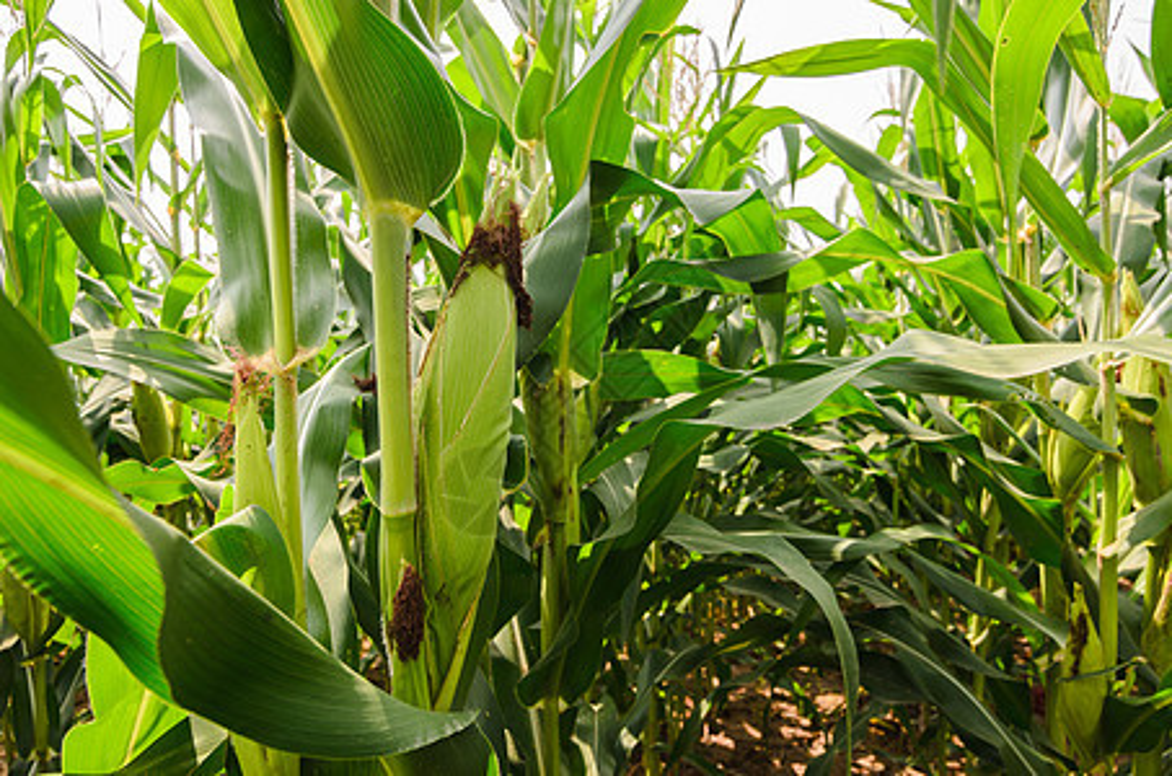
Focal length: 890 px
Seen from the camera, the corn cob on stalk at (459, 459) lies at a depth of 48 centimetres.
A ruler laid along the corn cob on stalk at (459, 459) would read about 27 centimetres.
